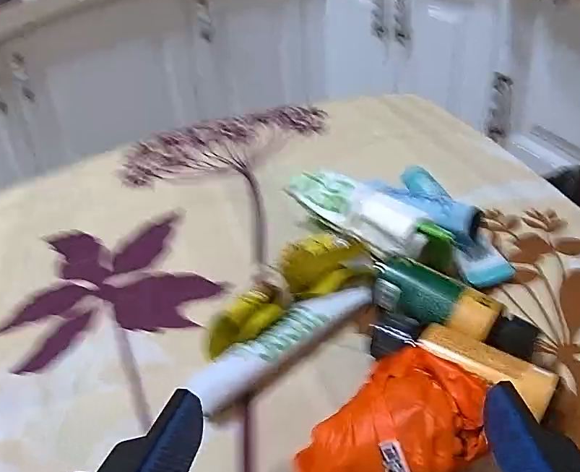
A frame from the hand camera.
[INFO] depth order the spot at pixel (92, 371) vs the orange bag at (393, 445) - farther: spot at pixel (92, 371)
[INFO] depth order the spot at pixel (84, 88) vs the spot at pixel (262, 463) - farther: spot at pixel (84, 88)
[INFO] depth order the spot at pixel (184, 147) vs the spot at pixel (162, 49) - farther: spot at pixel (162, 49)
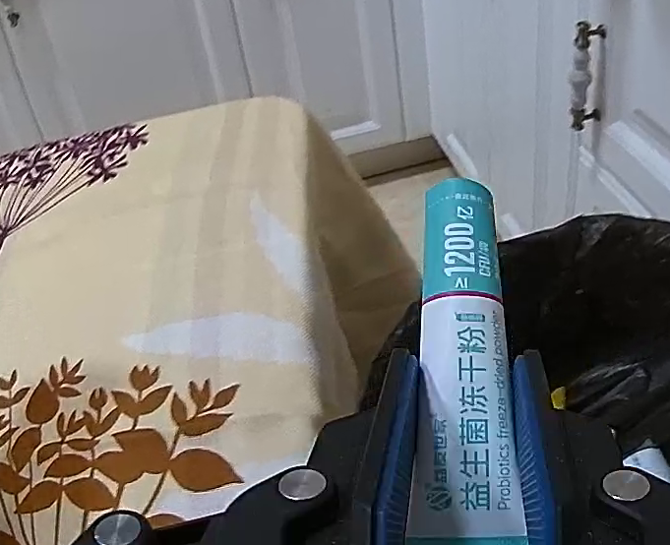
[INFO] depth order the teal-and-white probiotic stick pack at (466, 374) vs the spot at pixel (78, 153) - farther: spot at pixel (78, 153)
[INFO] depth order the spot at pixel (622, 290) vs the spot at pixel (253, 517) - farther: spot at pixel (622, 290)
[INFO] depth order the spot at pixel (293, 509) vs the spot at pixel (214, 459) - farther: spot at pixel (214, 459)
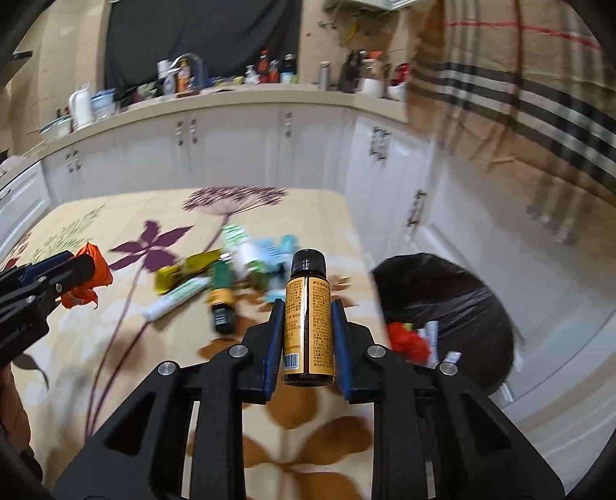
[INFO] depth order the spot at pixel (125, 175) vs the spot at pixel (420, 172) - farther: spot at pixel (125, 175)
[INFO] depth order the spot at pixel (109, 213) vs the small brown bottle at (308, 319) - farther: spot at pixel (109, 213)
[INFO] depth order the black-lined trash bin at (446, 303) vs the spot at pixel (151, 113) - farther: spot at pixel (151, 113)
